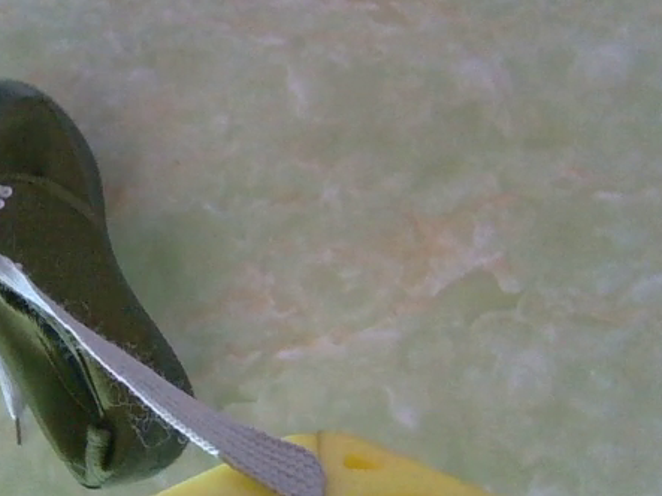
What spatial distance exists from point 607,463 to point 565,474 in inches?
0.84

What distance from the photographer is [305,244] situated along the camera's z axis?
0.361 metres

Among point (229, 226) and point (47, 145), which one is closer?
point (47, 145)

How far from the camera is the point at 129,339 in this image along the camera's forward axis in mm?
278

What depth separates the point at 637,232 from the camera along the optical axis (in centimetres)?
33.1

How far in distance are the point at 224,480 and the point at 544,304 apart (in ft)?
0.934

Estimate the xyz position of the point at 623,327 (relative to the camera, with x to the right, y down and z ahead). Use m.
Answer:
(0.157, 0.043, 0.318)

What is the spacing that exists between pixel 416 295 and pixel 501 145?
0.107m

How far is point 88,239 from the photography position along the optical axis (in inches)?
11.81

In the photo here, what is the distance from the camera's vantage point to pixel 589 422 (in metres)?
0.308

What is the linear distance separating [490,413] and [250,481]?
26.5cm

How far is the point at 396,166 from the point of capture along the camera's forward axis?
0.366 m

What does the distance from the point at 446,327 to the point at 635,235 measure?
0.118 m

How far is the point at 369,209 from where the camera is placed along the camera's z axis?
0.360m

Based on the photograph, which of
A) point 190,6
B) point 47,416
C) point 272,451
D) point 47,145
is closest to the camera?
point 272,451

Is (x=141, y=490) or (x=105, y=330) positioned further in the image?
(x=141, y=490)

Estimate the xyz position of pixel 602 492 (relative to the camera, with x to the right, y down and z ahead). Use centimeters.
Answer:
(13.6, 12.2, 29.8)

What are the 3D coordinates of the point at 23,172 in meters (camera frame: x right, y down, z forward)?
(-0.167, -0.041, 0.307)

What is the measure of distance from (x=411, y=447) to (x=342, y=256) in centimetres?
11.5

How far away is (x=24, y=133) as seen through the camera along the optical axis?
1.044 feet

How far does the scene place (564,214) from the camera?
341mm

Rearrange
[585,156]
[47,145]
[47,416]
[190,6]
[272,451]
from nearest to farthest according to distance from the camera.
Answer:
1. [272,451]
2. [47,416]
3. [47,145]
4. [585,156]
5. [190,6]

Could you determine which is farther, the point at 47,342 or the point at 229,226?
the point at 229,226
